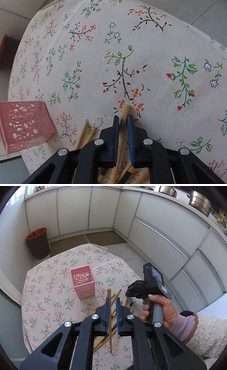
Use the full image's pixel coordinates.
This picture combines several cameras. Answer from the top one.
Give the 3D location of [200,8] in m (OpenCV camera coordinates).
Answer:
(0.326, -0.327, 0.270)

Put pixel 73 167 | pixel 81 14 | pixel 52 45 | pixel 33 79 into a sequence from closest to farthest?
pixel 73 167
pixel 81 14
pixel 52 45
pixel 33 79

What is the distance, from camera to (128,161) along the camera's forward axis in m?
0.125

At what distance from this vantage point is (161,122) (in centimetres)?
11.0

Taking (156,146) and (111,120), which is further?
(111,120)

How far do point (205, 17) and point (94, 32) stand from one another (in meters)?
0.431

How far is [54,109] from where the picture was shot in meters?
0.184

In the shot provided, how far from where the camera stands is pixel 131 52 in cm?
12.5

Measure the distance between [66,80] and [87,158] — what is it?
0.134m

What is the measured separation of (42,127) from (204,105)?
225mm

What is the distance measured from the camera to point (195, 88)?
94mm

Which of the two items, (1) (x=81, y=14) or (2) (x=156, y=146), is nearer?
(2) (x=156, y=146)

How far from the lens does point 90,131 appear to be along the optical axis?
0.147 m

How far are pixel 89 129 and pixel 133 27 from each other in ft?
0.458

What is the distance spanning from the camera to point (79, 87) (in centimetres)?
15.7

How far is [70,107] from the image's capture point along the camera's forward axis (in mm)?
165

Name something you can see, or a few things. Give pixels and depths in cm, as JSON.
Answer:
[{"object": "chopstick", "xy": [124, 112], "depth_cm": 12.5}]

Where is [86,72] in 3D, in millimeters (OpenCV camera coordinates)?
(-36, -25, 152)
